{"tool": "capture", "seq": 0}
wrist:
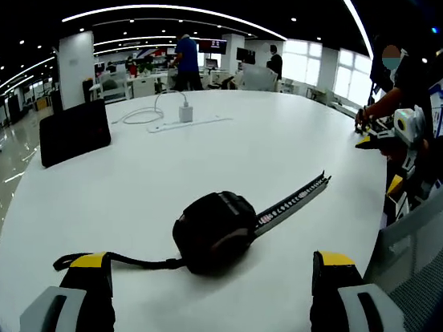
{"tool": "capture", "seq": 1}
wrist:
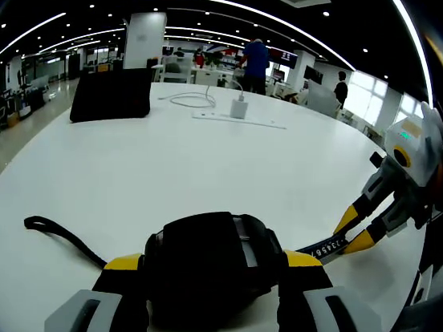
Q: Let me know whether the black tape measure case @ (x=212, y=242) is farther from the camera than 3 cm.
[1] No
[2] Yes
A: 2
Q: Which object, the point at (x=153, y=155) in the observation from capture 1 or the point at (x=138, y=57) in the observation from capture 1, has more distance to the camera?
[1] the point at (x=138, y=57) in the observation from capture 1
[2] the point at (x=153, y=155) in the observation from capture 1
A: 1
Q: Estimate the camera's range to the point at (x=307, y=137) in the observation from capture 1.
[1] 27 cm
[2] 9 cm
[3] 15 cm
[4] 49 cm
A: 4
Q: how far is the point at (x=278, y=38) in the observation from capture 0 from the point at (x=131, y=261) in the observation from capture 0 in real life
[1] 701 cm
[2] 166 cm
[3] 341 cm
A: 1
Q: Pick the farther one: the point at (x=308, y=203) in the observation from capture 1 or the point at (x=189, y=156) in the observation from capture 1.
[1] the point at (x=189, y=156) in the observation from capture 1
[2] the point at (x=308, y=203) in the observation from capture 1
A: 1
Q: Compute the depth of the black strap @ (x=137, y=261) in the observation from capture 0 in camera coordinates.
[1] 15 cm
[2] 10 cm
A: 1
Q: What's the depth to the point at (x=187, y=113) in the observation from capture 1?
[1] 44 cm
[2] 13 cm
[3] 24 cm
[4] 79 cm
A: 1
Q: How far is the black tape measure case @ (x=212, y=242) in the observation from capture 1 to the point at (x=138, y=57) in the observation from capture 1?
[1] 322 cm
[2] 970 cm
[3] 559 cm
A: 3
